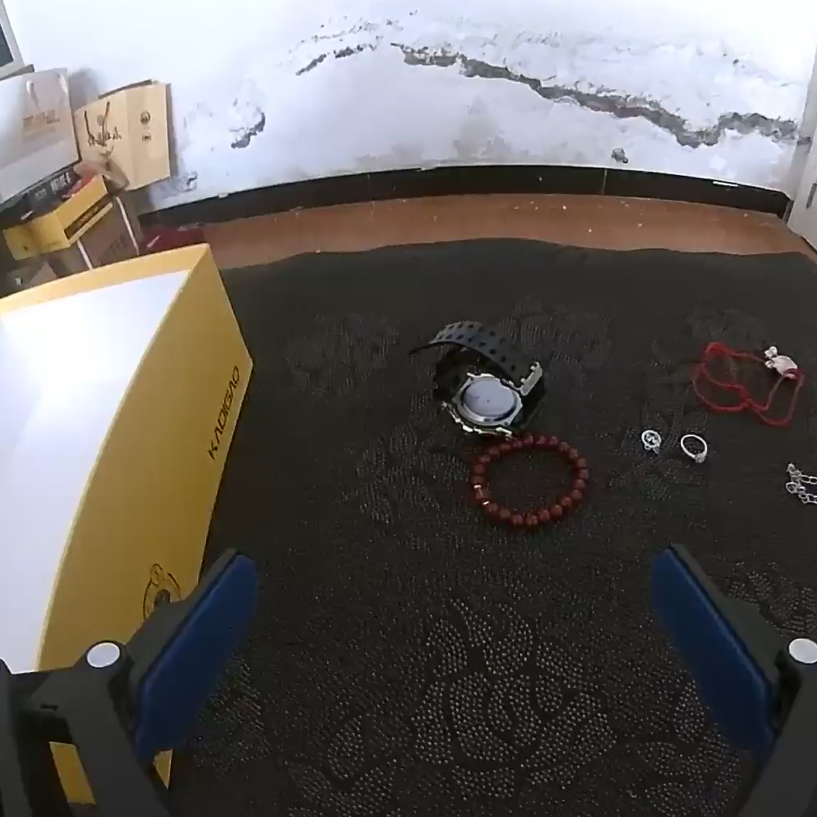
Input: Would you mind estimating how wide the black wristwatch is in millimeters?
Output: about 71 millimeters
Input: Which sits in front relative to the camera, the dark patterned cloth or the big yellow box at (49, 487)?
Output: the dark patterned cloth
